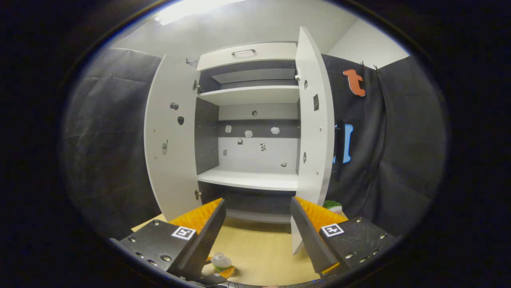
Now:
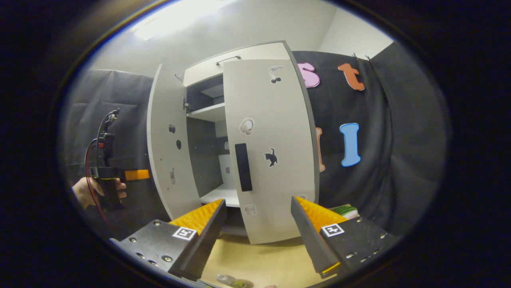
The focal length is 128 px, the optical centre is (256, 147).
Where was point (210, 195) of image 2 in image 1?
[207, 173]
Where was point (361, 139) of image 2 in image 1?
[354, 141]
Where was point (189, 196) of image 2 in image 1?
[185, 172]
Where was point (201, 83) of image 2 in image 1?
[214, 69]
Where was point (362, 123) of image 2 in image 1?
[357, 126]
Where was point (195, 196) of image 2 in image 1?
[193, 173]
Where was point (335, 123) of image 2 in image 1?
hidden
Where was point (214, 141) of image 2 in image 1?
[216, 123]
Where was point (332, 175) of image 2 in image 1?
hidden
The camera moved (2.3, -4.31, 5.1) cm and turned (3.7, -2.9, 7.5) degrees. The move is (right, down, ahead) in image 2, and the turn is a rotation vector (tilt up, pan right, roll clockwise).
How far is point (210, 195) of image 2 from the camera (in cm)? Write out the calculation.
Match in image 1: (207, 173)
Lens distortion: too large to triangulate
Estimated depth: about 58.5 cm
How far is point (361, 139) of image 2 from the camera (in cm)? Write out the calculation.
Match in image 1: (354, 141)
Lens distortion: too large to triangulate
Estimated depth: about 66.8 cm
